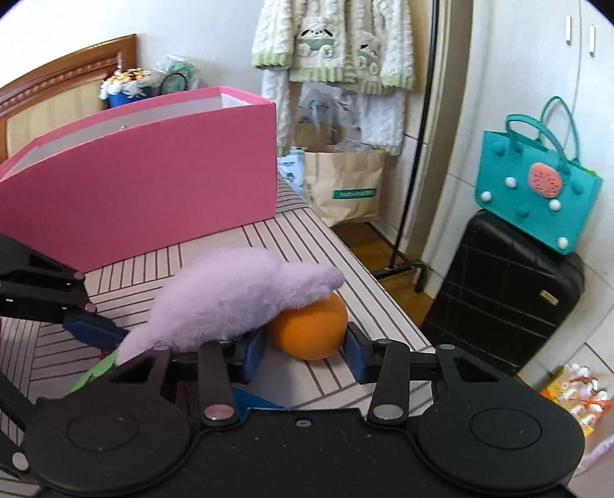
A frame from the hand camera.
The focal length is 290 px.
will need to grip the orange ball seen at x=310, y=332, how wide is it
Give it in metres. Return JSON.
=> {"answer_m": 0.038}
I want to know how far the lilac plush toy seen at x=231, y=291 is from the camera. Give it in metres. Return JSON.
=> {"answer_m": 0.117}
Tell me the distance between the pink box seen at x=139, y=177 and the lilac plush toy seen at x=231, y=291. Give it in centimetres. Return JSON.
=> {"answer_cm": 14.0}
